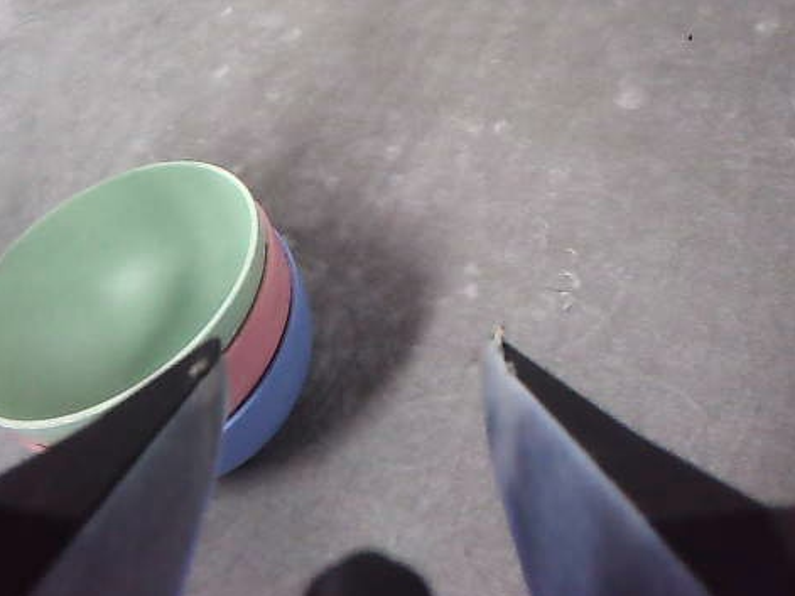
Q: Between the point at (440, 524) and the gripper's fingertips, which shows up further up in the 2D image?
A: The gripper's fingertips
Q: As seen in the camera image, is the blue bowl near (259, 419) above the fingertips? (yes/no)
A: No
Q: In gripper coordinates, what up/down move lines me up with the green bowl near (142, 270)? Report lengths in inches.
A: Down by 4.6 in
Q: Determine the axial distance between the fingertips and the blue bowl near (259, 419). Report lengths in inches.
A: About 6.8 in
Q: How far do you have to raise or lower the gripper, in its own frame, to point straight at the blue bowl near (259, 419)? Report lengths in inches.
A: Down by 5.6 in
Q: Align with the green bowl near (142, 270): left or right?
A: Left
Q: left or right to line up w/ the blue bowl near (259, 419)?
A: Left
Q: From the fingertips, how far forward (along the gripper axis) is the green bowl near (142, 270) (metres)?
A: About 0.275 m
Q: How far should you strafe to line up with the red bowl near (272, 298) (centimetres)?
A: Left by 3.7 cm
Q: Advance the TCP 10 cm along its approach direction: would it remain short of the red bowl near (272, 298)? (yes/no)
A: Yes
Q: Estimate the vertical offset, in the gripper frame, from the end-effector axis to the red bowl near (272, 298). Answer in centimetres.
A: Down by 8.8 cm
